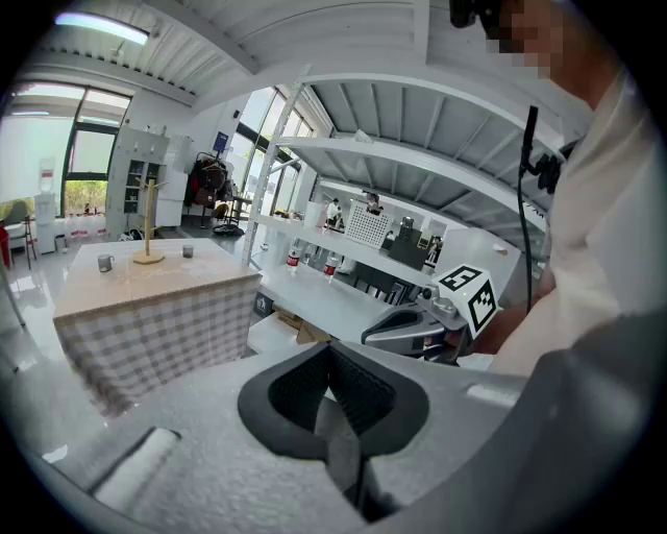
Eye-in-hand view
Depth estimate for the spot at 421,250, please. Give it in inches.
About 24.7 inches.
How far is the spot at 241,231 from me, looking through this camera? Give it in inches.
Approximately 120.9 inches.
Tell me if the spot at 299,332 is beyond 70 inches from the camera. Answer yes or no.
No
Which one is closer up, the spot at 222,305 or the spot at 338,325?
It's the spot at 222,305.
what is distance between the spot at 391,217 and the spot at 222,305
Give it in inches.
Just about 36.8 inches.
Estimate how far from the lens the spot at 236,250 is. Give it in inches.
Somewhere near 89.5 inches.
